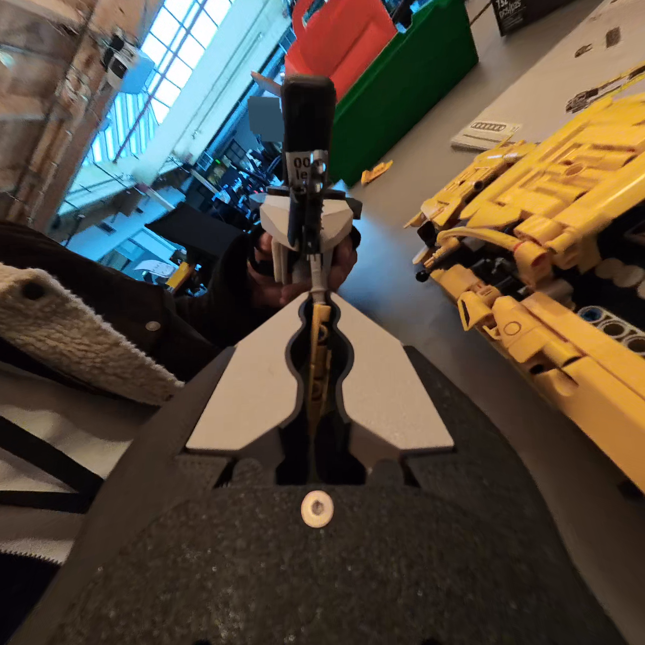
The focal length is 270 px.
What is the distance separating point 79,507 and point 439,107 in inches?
25.84

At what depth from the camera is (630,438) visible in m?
0.072

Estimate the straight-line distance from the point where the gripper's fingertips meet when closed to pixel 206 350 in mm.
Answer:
250

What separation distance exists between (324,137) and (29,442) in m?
0.340

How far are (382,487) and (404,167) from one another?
447mm

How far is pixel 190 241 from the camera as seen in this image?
3.606 feet

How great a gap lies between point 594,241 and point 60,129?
5974 mm

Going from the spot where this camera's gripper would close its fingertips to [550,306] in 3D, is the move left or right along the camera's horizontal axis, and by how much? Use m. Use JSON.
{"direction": "right", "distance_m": 0.087}

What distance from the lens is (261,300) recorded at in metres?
0.317

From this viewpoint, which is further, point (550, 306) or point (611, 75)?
point (611, 75)

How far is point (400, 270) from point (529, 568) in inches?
9.60

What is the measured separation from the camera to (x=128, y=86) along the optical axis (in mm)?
3491

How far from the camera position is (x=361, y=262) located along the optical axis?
33.1 centimetres

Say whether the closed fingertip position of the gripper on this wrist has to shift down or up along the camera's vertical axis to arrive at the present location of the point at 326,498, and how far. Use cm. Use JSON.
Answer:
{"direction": "down", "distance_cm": 4.9}

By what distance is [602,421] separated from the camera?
0.258 ft

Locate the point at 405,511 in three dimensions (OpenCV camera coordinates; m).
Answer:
(0.015, 0.034, 0.049)

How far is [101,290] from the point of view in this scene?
12.07 inches

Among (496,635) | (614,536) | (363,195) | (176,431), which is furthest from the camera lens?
(363,195)

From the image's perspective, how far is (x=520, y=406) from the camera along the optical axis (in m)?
0.132

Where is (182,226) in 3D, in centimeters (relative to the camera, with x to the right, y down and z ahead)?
(-59.6, -41.0, 115.3)

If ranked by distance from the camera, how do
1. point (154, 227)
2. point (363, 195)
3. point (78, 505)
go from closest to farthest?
1. point (78, 505)
2. point (363, 195)
3. point (154, 227)

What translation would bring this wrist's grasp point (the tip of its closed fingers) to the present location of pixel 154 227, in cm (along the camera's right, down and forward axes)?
(-64.8, -35.0, 89.3)

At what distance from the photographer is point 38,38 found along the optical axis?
3034mm

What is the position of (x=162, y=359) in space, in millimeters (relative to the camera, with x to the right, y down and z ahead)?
(-182, 43, 308)

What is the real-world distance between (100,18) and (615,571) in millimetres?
5542

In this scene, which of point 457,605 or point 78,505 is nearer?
point 457,605
